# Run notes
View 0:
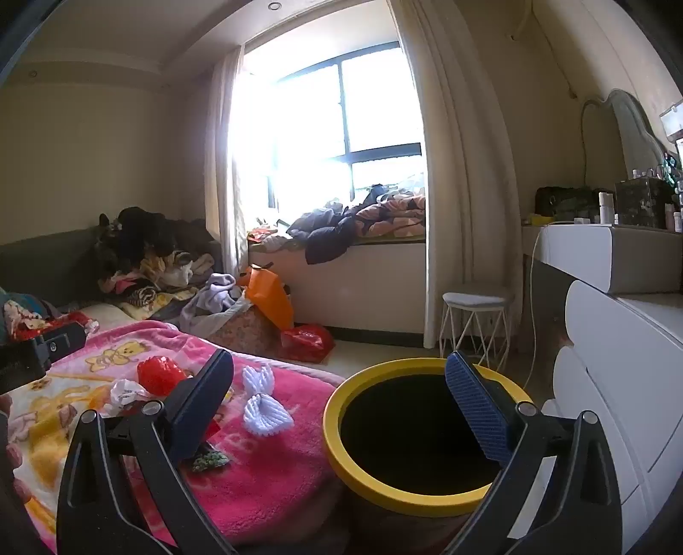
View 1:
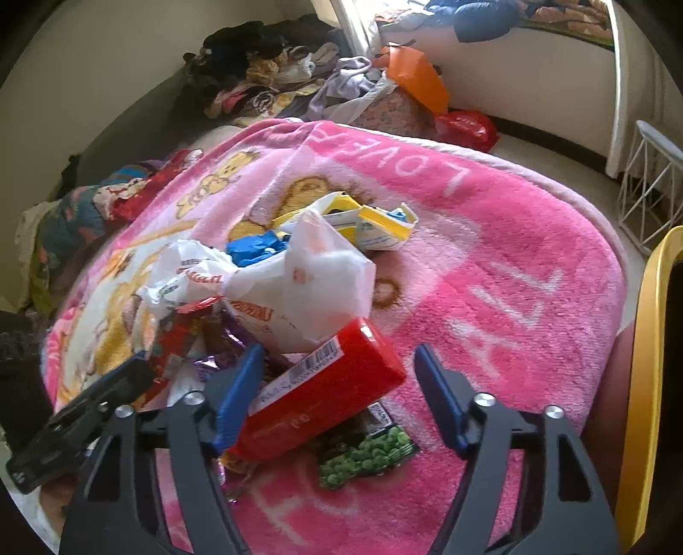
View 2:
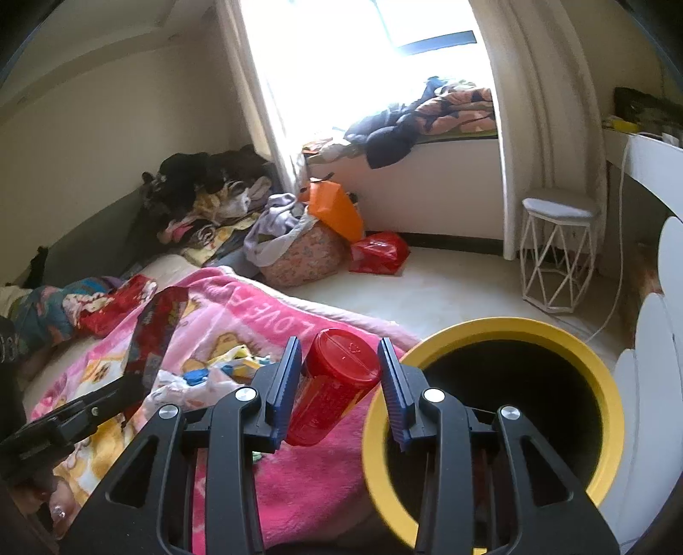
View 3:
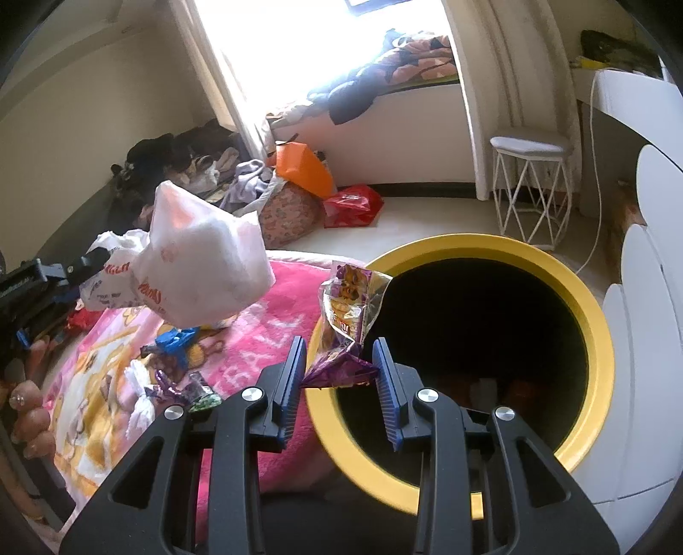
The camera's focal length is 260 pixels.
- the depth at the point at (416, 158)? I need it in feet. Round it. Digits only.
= 4
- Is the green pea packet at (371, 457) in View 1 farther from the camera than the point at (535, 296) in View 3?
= no
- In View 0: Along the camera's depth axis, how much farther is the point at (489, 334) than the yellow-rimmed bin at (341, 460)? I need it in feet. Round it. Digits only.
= 3
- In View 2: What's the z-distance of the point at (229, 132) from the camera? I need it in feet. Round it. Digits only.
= 7
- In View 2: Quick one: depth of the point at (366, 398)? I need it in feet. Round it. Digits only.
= 1
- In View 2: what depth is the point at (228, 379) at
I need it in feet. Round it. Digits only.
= 1
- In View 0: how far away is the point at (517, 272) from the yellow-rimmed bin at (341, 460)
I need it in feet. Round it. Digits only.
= 4
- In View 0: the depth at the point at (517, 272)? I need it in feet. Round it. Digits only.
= 4
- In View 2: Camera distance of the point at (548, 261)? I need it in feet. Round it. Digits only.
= 3
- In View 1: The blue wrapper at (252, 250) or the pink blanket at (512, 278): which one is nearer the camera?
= pink blanket
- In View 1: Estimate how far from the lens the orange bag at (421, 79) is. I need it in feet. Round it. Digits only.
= 3
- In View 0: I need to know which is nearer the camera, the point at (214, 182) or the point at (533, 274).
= point at (533, 274)
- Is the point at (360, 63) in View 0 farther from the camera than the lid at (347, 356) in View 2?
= yes
